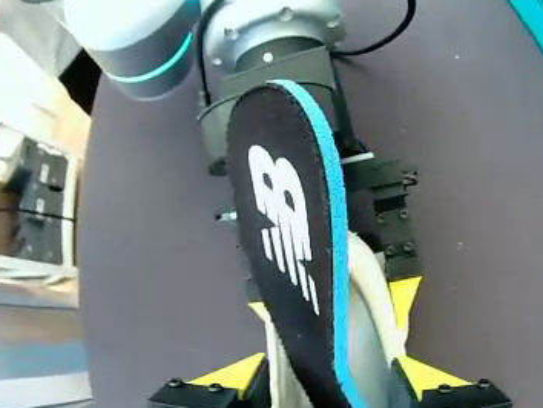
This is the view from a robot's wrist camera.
Say the depth of the spot at <69, 189>. I need it in cm. Just the number. 177.6
Looking at this photo, what's the depth of the spot at <529, 241>, in cm? Just the number. 18.7
Of the spot at <427, 46> and the spot at <132, 275>, which is a longer way from the camera? spot at <132, 275>
please estimate depth for the spot at <402, 246>
I need it in cm. Just the number. 18.1
between the spot at <112, 157> and the spot at <410, 233> which is further from camera spot at <112, 157>
Please determine how far apart the spot at <427, 46> and the spot at <410, 233> are. I need it in cm. Just the number. 21.0
Estimate, in the real 3D scene, the distance from the spot at <529, 241> to the spot at <402, 246>. I need it in cm. Just the number. 11.6
